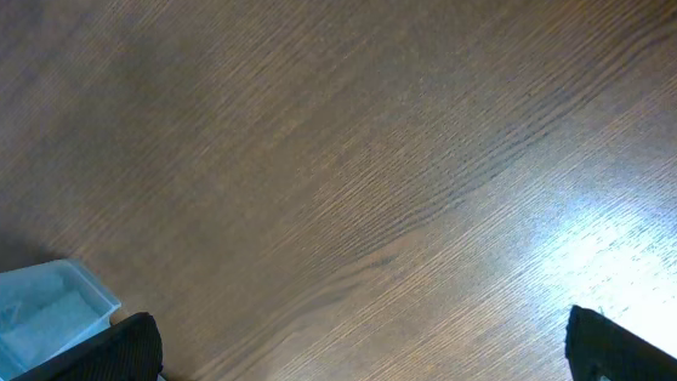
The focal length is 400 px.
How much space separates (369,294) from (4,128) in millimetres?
348

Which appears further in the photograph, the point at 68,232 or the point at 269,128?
the point at 68,232

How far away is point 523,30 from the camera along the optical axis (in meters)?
0.293

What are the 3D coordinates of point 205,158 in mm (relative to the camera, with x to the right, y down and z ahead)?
(-111, -27, 331)

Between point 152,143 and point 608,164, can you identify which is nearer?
point 608,164

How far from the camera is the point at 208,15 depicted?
12.48 inches

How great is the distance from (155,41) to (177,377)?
29.5 cm

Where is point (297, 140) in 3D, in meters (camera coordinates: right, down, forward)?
(-0.033, -0.041, 0.321)

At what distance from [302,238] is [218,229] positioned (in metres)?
0.073

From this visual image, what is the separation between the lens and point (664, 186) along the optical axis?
29.6 centimetres

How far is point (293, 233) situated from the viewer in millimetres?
331

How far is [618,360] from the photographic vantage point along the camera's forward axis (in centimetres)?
7.3

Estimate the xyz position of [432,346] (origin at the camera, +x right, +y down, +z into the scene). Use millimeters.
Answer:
(80, 132, 331)

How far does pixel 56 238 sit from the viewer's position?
354 mm

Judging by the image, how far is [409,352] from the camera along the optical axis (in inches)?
13.13

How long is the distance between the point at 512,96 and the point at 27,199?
422 millimetres

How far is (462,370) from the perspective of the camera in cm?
33.1

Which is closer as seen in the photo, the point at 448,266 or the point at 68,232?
the point at 448,266

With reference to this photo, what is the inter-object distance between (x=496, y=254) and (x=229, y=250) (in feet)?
0.730

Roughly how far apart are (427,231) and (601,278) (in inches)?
5.68

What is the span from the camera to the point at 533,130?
0.989ft
